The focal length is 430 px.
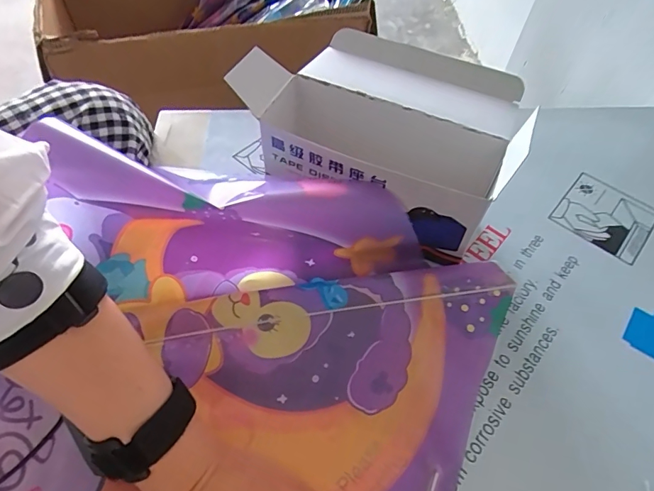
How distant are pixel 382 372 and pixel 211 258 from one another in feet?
0.587

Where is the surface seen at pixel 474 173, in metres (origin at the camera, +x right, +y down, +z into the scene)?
(0.151, -0.074, 0.442)

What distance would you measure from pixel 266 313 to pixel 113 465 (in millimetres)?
155

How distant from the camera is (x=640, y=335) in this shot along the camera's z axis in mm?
386

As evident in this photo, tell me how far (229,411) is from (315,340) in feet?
0.284

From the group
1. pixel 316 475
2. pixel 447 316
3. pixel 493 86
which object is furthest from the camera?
pixel 493 86

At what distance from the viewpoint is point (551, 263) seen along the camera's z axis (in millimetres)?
429

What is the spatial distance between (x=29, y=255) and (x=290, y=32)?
28.86 inches

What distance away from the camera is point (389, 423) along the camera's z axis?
33.3 centimetres

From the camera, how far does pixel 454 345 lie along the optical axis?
0.355 meters

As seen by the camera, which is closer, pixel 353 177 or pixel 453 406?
pixel 453 406

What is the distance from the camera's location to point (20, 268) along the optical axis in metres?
0.201

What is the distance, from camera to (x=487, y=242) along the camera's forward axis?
444mm

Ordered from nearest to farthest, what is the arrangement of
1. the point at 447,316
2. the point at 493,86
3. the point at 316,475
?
the point at 316,475
the point at 447,316
the point at 493,86

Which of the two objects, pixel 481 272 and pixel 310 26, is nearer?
pixel 481 272

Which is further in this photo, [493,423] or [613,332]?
[613,332]

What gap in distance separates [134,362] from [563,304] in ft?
1.209

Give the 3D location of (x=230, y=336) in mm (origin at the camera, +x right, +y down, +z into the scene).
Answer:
(-81, 76, 361)

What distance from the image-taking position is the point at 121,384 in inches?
9.55

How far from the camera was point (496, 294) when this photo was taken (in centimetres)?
36.6

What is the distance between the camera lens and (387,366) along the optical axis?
349 millimetres

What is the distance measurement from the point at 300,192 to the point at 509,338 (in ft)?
0.740

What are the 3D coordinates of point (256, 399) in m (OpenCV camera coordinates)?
(-0.057, 0.123, 0.345)
